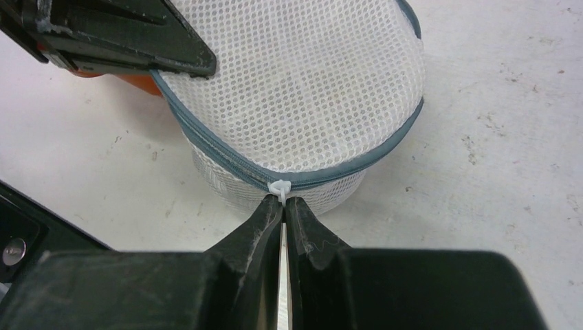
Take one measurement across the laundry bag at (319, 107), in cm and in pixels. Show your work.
Physical size ≈ 13.9 cm
Endpoints: (170, 107), (421, 107)
Apparent size = 421 - 170 = 251 px
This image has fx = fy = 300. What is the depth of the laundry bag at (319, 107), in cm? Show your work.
Depth = focal length × physical size / apparent size = 300 × 13.9 / 251 = 16.6 cm
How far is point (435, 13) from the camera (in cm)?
32.7
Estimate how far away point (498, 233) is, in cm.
24.9
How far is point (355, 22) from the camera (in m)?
0.18
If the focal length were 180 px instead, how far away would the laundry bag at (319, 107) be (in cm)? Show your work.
Depth = focal length × physical size / apparent size = 180 × 13.9 / 251 = 10.0 cm
